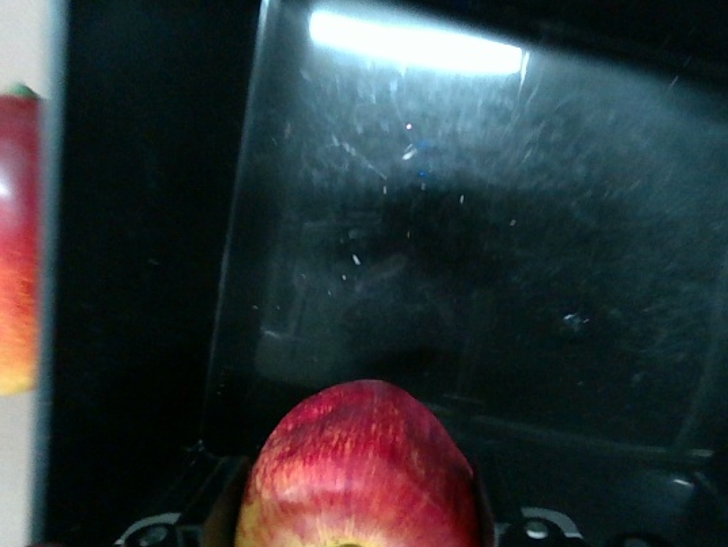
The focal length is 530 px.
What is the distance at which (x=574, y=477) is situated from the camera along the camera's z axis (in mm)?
236

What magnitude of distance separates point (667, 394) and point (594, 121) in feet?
0.400

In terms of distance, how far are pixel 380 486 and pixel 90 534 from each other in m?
0.113

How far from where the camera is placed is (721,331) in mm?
210

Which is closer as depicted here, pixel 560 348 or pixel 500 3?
pixel 500 3

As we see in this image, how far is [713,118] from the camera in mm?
188

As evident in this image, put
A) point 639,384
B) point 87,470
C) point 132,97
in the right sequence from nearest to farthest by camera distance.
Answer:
point 132,97
point 87,470
point 639,384

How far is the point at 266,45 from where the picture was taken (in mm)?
202

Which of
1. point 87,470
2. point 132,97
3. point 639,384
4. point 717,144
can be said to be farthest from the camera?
point 639,384

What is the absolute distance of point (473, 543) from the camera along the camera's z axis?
0.135 meters

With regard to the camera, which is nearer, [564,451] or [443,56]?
[443,56]

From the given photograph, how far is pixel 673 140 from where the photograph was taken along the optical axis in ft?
0.631

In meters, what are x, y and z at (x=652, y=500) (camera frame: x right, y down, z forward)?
(0.134, 0.106, 0.234)

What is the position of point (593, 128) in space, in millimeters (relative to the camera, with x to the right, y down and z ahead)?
(87, -55, 195)

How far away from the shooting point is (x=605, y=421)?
0.227 metres

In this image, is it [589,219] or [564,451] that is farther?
[564,451]

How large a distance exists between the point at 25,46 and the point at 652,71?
242 millimetres

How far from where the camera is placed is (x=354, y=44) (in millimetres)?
197

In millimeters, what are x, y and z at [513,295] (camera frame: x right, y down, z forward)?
(63, 9, 217)

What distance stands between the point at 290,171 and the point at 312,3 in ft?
0.205

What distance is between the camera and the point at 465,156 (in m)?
0.204

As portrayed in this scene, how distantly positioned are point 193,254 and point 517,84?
13.7 centimetres

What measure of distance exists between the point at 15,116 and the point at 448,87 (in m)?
0.149
